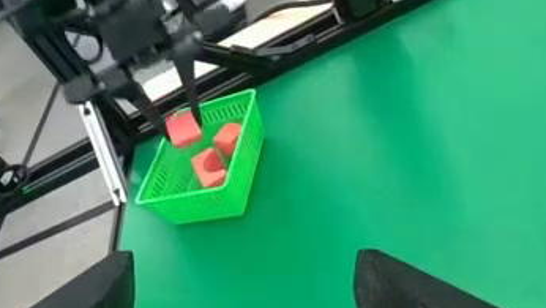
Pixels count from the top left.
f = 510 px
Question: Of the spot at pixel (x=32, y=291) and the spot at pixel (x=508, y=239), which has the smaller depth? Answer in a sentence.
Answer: That's the spot at pixel (x=508, y=239).

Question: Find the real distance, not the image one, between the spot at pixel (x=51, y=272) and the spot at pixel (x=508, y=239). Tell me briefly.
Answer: roughly 77.9 inches

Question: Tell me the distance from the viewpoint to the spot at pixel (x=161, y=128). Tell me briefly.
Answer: Looks like 20.3 inches.

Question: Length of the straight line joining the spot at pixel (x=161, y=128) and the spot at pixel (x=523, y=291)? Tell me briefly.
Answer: Approximately 13.3 inches.

